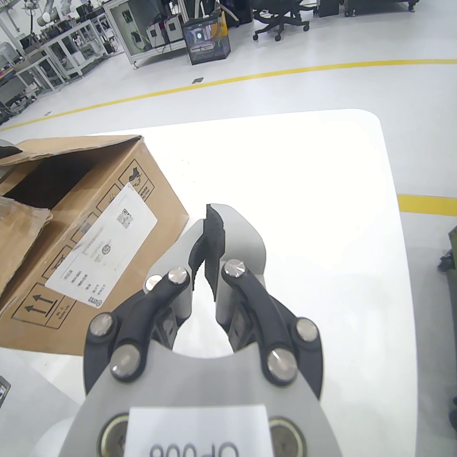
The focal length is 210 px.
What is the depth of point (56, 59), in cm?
362.4
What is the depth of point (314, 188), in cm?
32.0
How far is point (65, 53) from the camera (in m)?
3.56
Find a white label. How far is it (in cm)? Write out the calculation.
Pixel: (86, 276)
Edge pixels: (71, 297), (144, 202)
Apparent size = √((144 − 71)² + (297 − 202)²) = 120 px
Actual size ≈ 12.4 cm
Distance = focal length × actual size ÷ apparent size = 210 × 12.4 ÷ 120 = 21.7 cm
